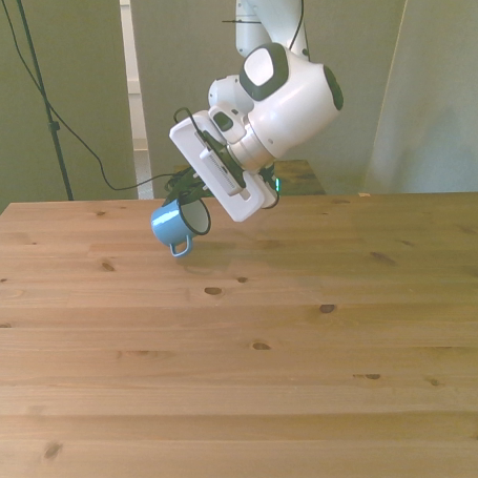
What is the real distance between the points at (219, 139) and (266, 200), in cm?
12.8
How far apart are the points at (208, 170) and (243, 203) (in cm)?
8.0
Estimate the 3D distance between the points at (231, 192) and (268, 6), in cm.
34.8
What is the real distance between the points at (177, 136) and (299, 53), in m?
0.28
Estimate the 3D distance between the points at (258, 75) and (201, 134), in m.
0.12
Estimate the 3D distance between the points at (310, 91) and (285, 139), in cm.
7.4
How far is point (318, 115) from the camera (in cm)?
58.8
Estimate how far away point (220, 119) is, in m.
0.63
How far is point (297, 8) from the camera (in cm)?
74.1
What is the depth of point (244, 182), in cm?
67.8
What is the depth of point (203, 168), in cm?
68.5
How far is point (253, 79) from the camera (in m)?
0.62
